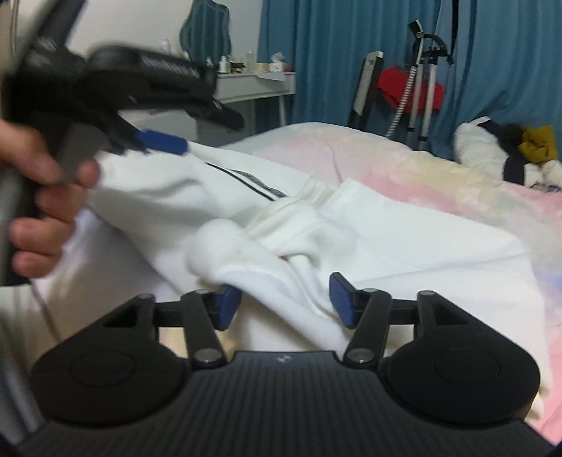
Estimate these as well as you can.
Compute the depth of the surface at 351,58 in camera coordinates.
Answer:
144 cm, roughly.
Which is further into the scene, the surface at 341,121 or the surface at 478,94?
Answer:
The surface at 341,121 sits farther back.
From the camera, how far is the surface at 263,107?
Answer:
The camera is 199 cm from the surface at 263,107.
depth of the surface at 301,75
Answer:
The surface at 301,75 sits about 170 cm away.
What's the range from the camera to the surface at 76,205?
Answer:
I'd estimate 14 cm.
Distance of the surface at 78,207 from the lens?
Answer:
It's roughly 14 cm from the lens.
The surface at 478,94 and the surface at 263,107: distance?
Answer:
About 159 cm, straight-line.
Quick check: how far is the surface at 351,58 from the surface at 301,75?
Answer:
Around 41 cm.
